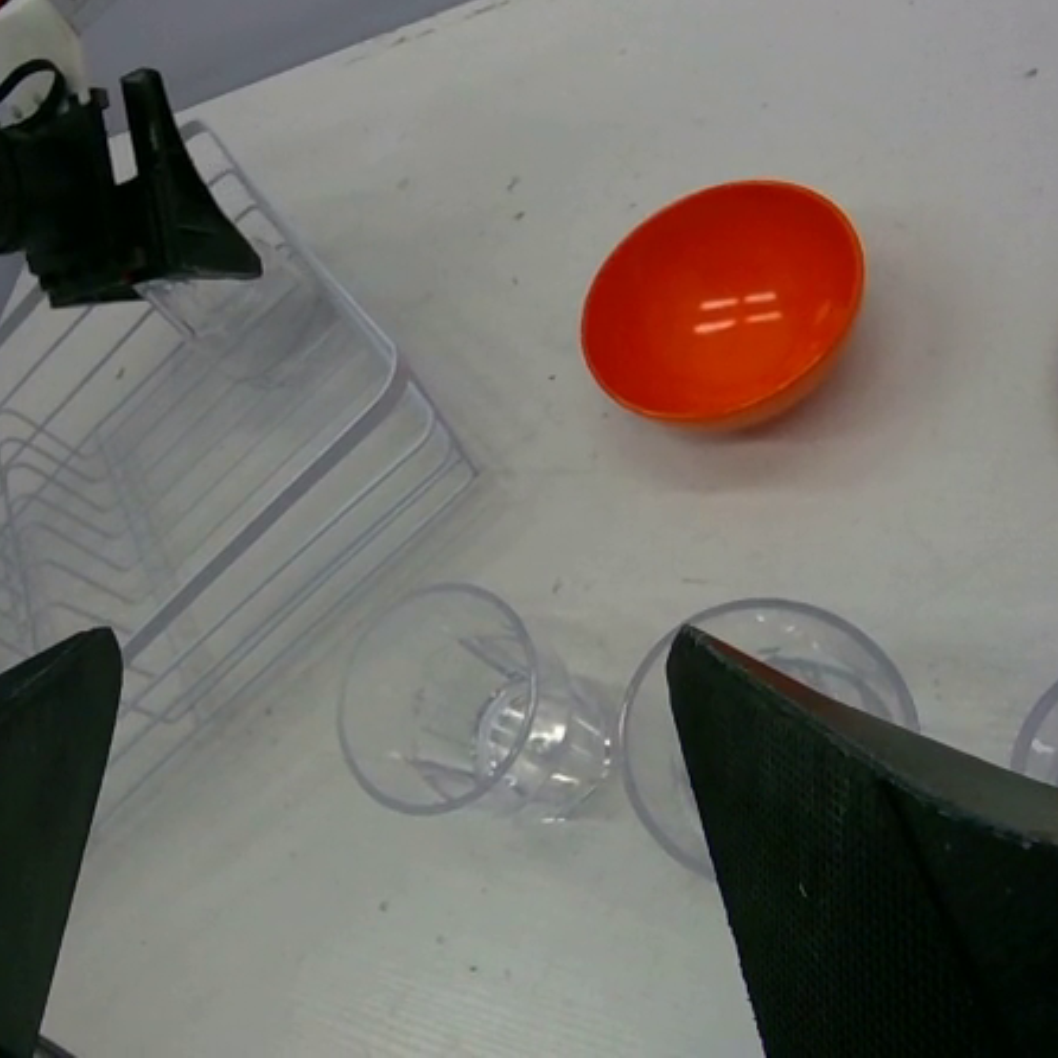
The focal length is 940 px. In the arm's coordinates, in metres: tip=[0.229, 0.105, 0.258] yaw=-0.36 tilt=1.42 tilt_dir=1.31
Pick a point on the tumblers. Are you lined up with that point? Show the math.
Tumblers: at (466, 700)
Where the gripper would land, going straight down: (792, 839)
Gap right in the image ≈ -0.129 m
Gap up in the image ≈ 0.074 m
Image right, in the arm's axes = (cos(yaw), sin(yaw)) = (cos(-0.36), sin(-0.36)) = (0.936, -0.352)
Image up, in the arm's axes = (-sin(yaw), cos(yaw)) = (0.352, 0.936)
Move = gap right × image right + gap up × image up = -0.129 × (0.936, -0.352) + 0.074 × (0.352, 0.936) = (-0.095, 0.115) m
New position = tip + move = (0.229, 0.105) + (-0.095, 0.115) = (0.134, 0.220) m
Length of the move = √((-0.095)² + 0.115²) = 0.149 m
Lined up (within 0.02 m)? 0.149 ≥ 0.02, so no
